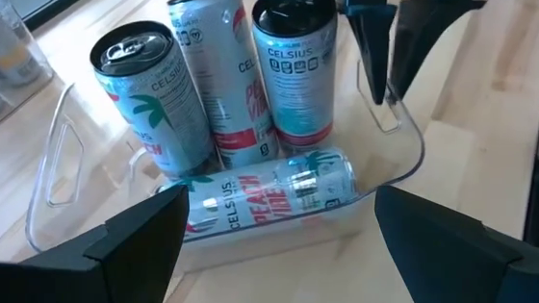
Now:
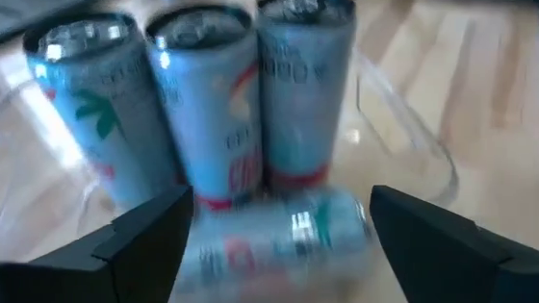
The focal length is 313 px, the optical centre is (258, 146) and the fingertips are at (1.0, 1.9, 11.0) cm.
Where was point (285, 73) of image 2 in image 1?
[287, 68]
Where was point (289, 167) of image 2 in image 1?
[294, 131]
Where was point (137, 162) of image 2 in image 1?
[178, 142]
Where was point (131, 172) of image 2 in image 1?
[175, 150]
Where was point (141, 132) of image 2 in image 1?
[182, 118]
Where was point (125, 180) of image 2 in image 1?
[169, 156]
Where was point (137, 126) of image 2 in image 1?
[178, 114]
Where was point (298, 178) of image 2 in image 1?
[305, 138]
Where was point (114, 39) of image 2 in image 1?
[157, 52]
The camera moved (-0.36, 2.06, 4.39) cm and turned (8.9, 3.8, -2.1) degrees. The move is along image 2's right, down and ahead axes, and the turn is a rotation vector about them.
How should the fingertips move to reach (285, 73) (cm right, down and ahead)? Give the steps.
Match in image 1: (287, 68)
Lens distortion: small
With the camera's turn undone = (287, 68) rotated by (-8.9, -3.8, 2.1) degrees = (268, 119)
Shift in y = 119 - 73 = 46 px
Pixels from centre = 119 - 146 = -27 px
Depth = (focal length · move down - pixels from centre · move ahead) / shift = (313 · 2.06 - (-27) · 4.39) / 46 = (644.78 - (-118.53)) / 46 = 763.31 / 46 = 16.6 cm
Right of the camera = (x - centre x) · depth / focal length = (285 - 258) · 16.6 / 313 = 1.4 cm
Down from the camera = (y - centre y) · depth / focal length = (73 - 146) · 16.6 / 313 = -3.9 cm
Offset = (right, down, depth) - fingertips = (1.4, -3.9, 16.6) - (1.0, 1.9, 11.0) = (0.4, -5.8, 5.6) cm
Between the fingers? no
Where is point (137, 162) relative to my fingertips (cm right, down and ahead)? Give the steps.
Match in image 1: (178, 142)
Lens distortion: small
With the camera's turn undone = (178, 142) rotated by (-8.9, -3.8, 2.1) degrees = (154, 188)
Shift in y = 188 - 162 = 26 px
Pixels from centre = 188 - 146 = 42 px
Depth = (focal length · move down - pixels from centre · move ahead) / shift = (313 · 2.06 - 42 · 4.39) / 26 = (644.78 - 184.38) / 26 = 460.4 / 26 = 17.7 cm
Right of the camera = (x - centre x) · depth / focal length = (137 - 258) · 17.7 / 313 = -6.8 cm
Down from the camera = (y - centre y) · depth / focal length = (162 - 146) · 17.7 / 313 = 0.9 cm
Offset = (right, down, depth) - fingertips = (-6.8, 0.9, 17.7) - (1.0, 1.9, 11.0) = (-7.8, -1.0, 6.7) cm
Between the fingers? no
